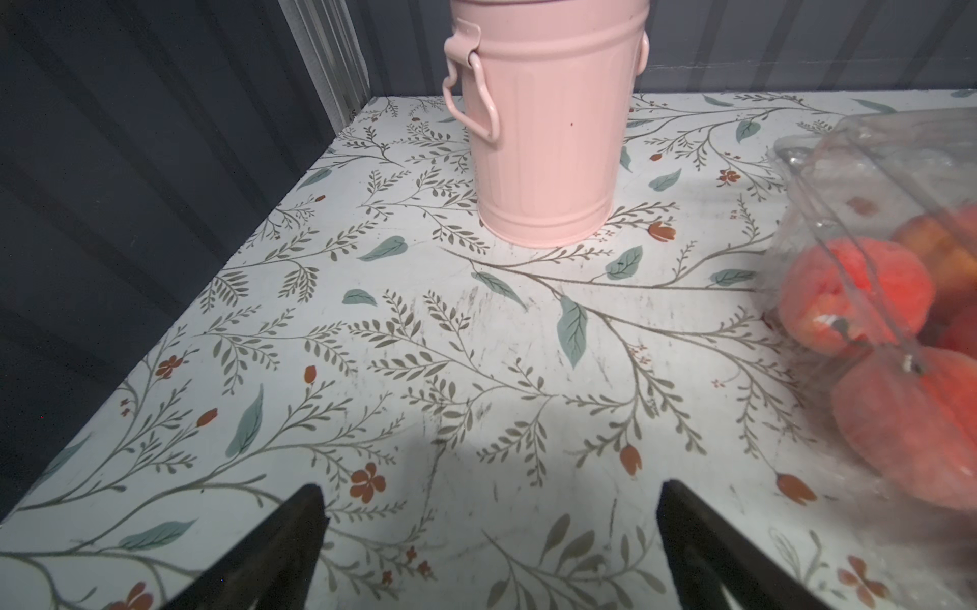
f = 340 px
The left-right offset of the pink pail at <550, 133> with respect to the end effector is 2.9 cm to the right.
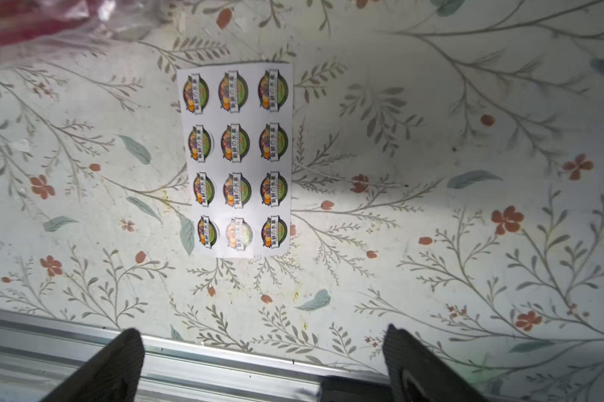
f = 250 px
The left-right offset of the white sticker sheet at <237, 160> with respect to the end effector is 2.2 cm to the left.
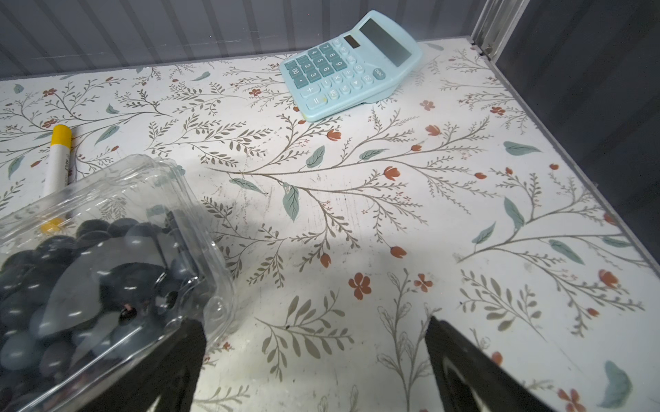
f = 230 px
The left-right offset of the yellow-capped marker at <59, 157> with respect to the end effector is 27.3 cm to the left.
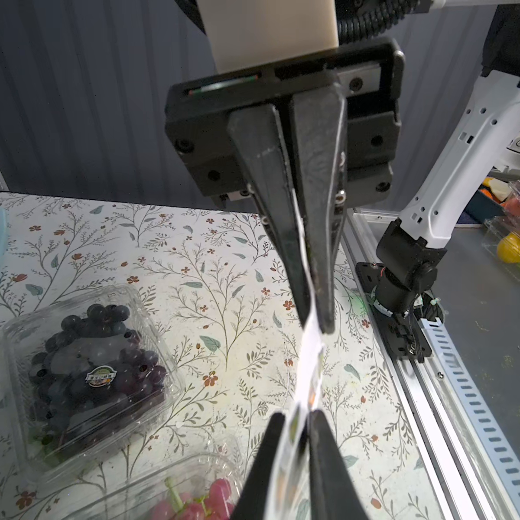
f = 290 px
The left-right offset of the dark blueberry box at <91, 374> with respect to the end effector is 19.4 cm to the left.
